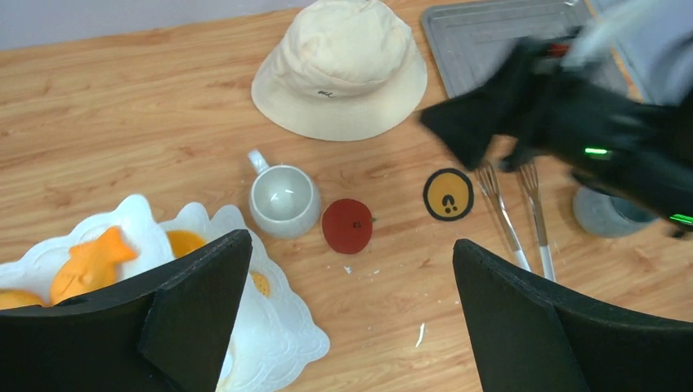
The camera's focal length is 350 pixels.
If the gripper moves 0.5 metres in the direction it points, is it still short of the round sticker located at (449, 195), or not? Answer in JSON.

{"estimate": false}

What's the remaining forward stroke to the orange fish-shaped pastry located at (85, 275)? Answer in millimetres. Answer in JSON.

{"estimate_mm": 26}

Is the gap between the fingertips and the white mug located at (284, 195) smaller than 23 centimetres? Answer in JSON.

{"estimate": false}

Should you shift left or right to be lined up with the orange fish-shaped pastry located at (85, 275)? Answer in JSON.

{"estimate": "left"}

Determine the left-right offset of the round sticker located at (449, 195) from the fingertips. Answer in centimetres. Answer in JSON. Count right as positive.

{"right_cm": 14.8}

